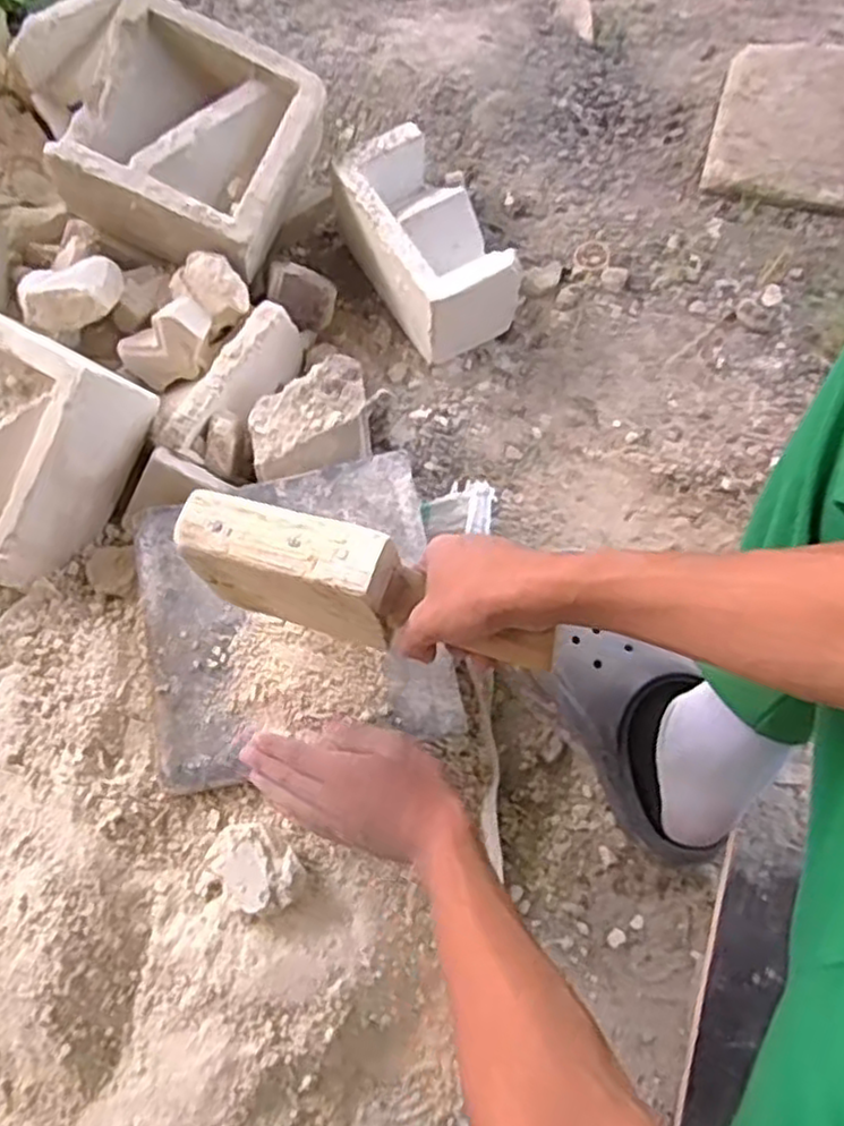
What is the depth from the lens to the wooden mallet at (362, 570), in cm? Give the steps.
Opposite edges: (172, 536), (554, 639)
Physical size parallel to the image plane ≈ 26.5 cm
Apparent size = sqrt((554 - 172)^2 + (639 - 536)^2) = 396 px
Focal length ≈ 800 px
Distance = focal length * physical size / apparent size = 800 * 26.5 / 396 = 53.5 cm
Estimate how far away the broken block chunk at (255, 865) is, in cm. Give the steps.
Opposite edges: (213, 843), (294, 901)
Physical size parallel to the image plane ≈ 7.4 cm
Apparent size = sqrt((294 - 213)^2 + (901 - 843)^2) = 100 px
Distance = focal length * physical size / apparent size = 800 * 7.4 / 100 = 59.2 cm
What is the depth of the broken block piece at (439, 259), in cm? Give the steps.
Opposite edges: (358, 148), (492, 340)
Physical size parallel to the image plane ≈ 23.7 cm
Apparent size = sqrt((492 - 358)^2 + (340 - 148)^2) = 234 px
Distance = focal length * physical size / apparent size = 800 * 23.7 / 234 = 81.0 cm
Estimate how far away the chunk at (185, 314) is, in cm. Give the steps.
Opposite edges: (232, 266), (138, 382)
Physical size parallel to the image plane ≈ 14.2 cm
Apparent size = sqrt((232 - 138)^2 + (382 - 266)^2) = 149 px
Distance = focal length * physical size / apparent size = 800 * 14.2 / 149 = 76.2 cm
